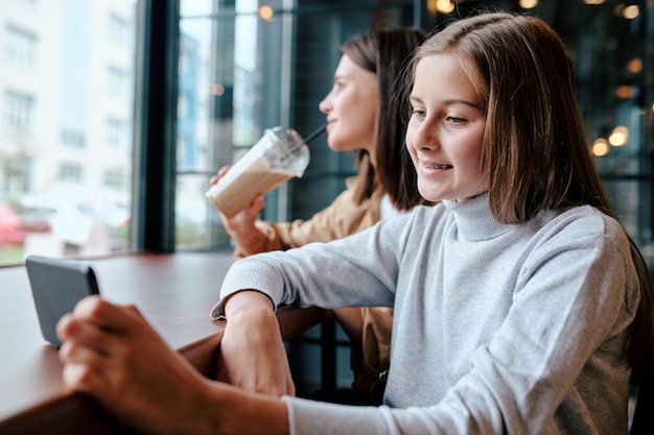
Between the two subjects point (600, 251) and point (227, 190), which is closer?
point (600, 251)

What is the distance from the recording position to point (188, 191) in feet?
7.39

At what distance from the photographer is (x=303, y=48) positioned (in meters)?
2.60

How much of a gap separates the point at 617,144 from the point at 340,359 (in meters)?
1.52

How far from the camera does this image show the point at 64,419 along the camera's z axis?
0.41 metres

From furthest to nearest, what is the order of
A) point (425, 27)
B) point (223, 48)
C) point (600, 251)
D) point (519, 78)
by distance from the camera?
point (223, 48) > point (425, 27) > point (519, 78) > point (600, 251)

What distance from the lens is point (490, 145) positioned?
760mm

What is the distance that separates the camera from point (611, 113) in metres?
2.67

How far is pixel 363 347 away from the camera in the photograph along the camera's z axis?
1199 mm

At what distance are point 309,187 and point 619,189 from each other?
49.9 inches

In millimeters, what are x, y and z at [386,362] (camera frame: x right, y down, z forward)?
(118, 291, 1154)

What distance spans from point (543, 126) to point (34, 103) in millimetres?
1603

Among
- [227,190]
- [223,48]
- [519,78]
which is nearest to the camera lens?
[519,78]

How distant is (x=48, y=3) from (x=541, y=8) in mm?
2124

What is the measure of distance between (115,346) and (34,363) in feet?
0.50

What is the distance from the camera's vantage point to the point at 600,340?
2.03ft

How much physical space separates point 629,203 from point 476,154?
2.09m

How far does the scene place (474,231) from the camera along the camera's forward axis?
0.83 meters

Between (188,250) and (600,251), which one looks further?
(188,250)

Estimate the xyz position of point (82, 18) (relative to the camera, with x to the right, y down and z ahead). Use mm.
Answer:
(-835, -680, 1960)

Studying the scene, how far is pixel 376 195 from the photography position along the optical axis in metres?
1.46

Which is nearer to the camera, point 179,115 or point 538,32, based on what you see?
point 538,32

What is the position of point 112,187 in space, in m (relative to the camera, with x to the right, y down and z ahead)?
(-0.77, -0.11, 2.06)
